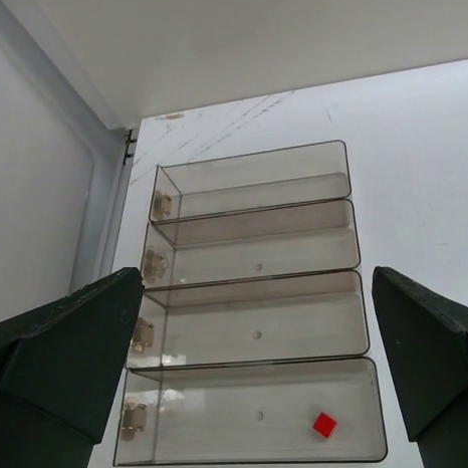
[request] What's the along-axis gap between the gripper tips and the organizer located at (x=346, y=202), in mm? Use a full sentence.
[reply] The organizer located at (x=346, y=202) lies ahead of the gripper tips, along the gripper axis, by 216 mm.
[request] Determine whether the organizer located at (x=346, y=202) is positioned to the right of the gripper in the frame.
[reply] yes
